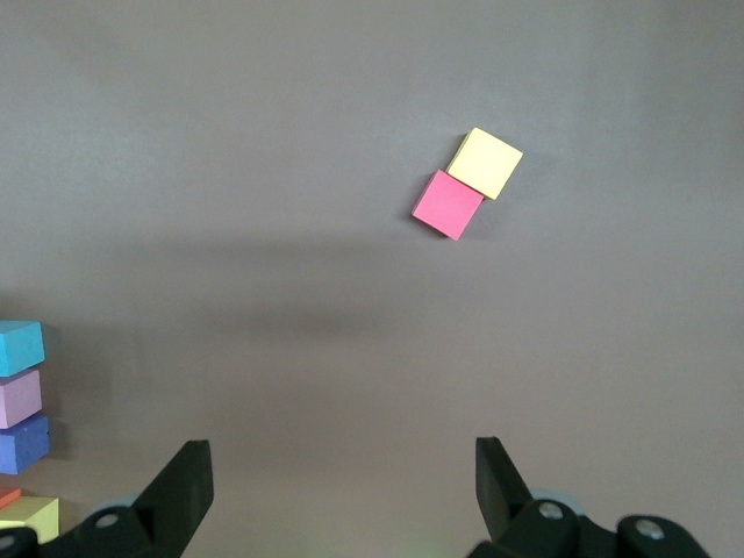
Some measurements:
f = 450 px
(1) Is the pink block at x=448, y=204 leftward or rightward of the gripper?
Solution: Right
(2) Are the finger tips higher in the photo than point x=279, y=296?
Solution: No
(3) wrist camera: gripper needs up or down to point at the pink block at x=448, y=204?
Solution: Up
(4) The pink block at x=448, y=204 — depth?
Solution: 51.2 cm
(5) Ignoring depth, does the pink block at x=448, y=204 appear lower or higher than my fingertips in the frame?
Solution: Higher
